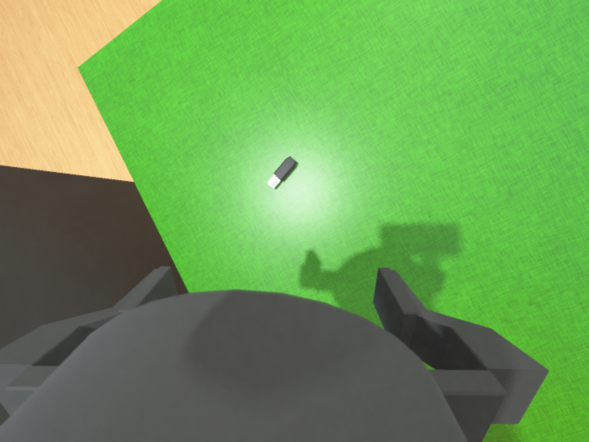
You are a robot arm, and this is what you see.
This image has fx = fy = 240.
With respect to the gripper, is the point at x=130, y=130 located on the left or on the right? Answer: Left
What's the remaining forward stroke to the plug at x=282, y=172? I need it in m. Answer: 0.224 m
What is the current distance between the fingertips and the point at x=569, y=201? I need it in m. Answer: 0.361 m
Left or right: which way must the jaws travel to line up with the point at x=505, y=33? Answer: Right
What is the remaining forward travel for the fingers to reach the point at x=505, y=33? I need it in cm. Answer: 24.8 cm
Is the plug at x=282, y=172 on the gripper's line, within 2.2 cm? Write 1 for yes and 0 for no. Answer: 1
